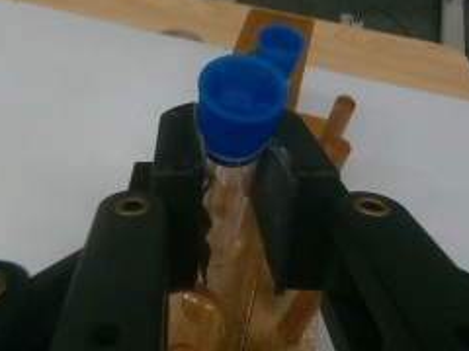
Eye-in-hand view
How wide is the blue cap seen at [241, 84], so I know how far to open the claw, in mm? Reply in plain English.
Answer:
To grasp the blue cap seen at [241, 84], the gripper must open about 14 mm.
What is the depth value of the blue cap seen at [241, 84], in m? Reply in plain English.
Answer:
From where the picture was taken, the blue cap seen at [241, 84] is about 0.072 m away.
